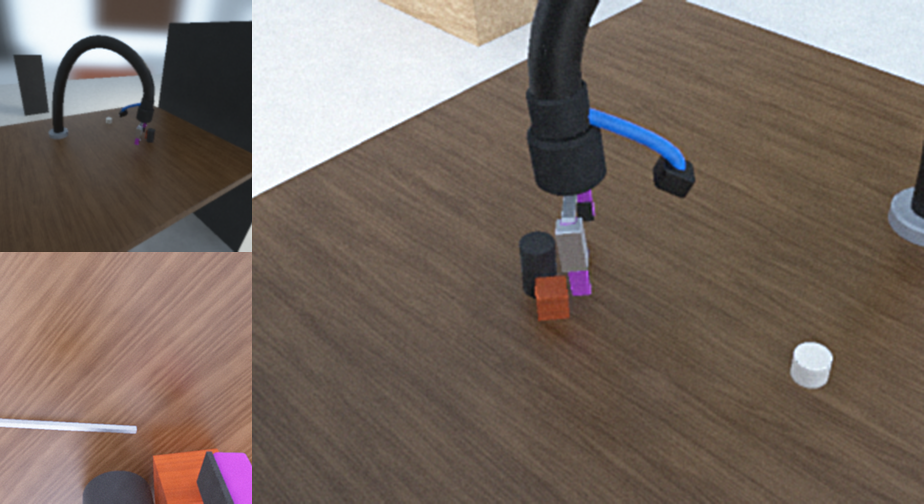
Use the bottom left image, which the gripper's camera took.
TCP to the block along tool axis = 0.8 cm.
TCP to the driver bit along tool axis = 2.2 cm.
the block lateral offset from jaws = Right 5.0 cm.
